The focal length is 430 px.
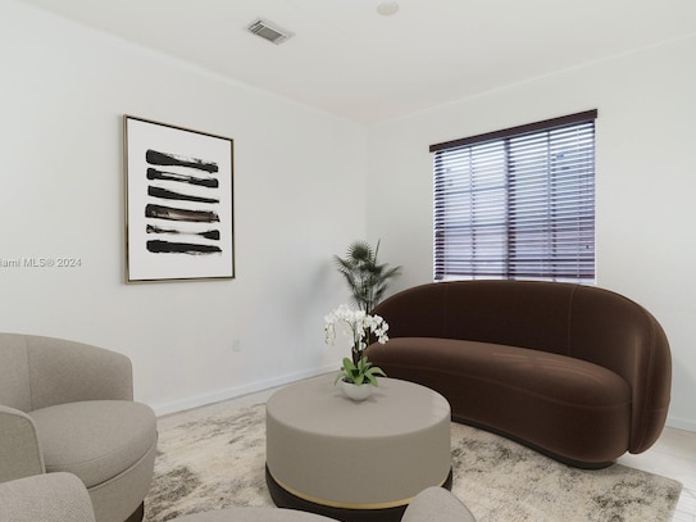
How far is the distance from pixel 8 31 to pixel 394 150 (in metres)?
3.65

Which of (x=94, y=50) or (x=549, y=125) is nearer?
(x=94, y=50)

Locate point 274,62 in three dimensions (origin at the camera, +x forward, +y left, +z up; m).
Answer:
(3.61, 0.62, 1.66)

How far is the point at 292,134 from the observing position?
449 centimetres

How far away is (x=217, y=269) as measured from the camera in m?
3.77

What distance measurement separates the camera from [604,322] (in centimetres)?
309

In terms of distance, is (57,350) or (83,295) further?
(83,295)

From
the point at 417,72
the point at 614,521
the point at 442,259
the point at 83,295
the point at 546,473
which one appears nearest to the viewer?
the point at 614,521

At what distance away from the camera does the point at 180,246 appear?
11.6ft

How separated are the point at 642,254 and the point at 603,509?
6.97 feet

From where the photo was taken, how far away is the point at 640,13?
3.03 metres

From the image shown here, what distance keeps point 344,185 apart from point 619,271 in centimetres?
285

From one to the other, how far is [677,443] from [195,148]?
4176 millimetres

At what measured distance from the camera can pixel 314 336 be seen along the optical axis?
4.69 m

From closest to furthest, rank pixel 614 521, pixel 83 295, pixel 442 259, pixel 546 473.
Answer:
pixel 614 521
pixel 546 473
pixel 83 295
pixel 442 259

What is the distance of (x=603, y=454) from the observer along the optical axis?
247cm

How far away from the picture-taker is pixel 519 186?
4168mm

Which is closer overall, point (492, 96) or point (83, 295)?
point (83, 295)

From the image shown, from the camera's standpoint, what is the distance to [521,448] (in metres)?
2.82

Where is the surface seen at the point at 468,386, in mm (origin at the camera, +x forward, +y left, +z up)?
(3113, -847, -890)

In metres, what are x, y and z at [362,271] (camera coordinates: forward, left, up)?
(4.81, -0.15, -0.11)

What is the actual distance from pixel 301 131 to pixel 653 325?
137 inches

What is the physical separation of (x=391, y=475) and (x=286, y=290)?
2733 mm
